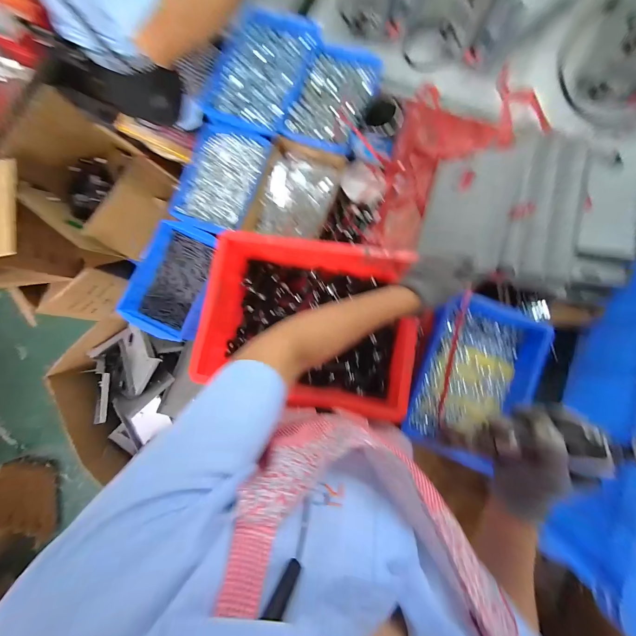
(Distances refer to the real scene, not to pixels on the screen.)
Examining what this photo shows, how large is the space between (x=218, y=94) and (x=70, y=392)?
3.534 ft

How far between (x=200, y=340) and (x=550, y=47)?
41.53 inches

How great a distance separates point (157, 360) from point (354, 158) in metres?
0.821

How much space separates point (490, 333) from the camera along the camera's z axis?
0.599 meters

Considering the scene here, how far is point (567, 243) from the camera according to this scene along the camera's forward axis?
499 mm

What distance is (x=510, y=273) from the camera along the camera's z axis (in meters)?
0.512

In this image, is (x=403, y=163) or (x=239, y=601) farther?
(x=403, y=163)

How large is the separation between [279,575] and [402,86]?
3.007 ft

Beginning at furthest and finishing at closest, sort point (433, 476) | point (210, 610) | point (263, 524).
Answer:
point (433, 476), point (263, 524), point (210, 610)

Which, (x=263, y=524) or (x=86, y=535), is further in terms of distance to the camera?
(x=263, y=524)

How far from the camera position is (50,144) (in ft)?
3.391

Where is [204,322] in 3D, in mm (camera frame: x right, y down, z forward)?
(-221, 9, 537)

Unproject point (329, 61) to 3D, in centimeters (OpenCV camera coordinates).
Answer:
(2.8, -61.2, 66.1)

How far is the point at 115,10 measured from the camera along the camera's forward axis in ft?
1.825

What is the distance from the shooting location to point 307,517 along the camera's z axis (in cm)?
18.8

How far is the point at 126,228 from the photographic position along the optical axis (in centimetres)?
107.1

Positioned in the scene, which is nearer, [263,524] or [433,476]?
[263,524]

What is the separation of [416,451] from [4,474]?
6.714 feet

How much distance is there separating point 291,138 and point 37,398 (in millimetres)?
1867

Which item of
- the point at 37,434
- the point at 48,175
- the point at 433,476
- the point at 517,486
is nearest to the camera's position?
the point at 517,486

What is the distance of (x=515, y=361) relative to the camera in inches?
22.84

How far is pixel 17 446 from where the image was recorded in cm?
143.3

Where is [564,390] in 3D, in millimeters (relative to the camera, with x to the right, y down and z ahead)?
(522, 153, 587)
